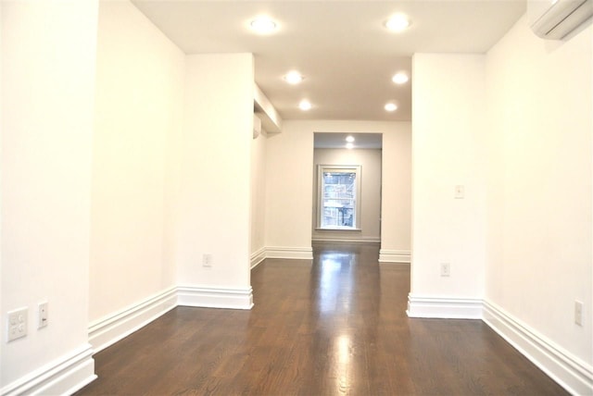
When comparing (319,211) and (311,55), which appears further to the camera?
(319,211)

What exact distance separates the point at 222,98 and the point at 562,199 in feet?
9.22

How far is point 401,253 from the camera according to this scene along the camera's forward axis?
688cm

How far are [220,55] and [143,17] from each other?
89cm

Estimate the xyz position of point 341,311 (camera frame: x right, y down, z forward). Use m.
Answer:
(0.41, 1.02, 3.63)

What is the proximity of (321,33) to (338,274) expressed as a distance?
3417 millimetres

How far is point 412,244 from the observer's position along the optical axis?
11.7 feet

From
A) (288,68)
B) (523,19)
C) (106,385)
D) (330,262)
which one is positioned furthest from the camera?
(330,262)

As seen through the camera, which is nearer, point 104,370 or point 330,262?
point 104,370

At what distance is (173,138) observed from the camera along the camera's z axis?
359 centimetres

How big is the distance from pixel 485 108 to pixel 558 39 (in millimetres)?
1212

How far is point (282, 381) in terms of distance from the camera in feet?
7.04

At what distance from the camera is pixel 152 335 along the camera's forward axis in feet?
9.41

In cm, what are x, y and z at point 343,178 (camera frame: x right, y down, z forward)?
(126, -54, 1080)

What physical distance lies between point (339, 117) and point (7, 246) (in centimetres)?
551

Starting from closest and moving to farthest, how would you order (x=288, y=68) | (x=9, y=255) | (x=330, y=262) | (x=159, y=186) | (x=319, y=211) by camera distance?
1. (x=9, y=255)
2. (x=159, y=186)
3. (x=288, y=68)
4. (x=330, y=262)
5. (x=319, y=211)

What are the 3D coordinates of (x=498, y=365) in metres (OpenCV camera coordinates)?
(1.24, 1.02, 2.46)

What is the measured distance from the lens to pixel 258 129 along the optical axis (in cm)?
566

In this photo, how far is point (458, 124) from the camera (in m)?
3.56

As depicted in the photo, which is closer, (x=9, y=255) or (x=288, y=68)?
(x=9, y=255)

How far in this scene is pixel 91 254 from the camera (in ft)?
8.05

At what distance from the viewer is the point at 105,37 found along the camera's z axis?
2531mm

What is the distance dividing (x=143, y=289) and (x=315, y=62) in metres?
2.58
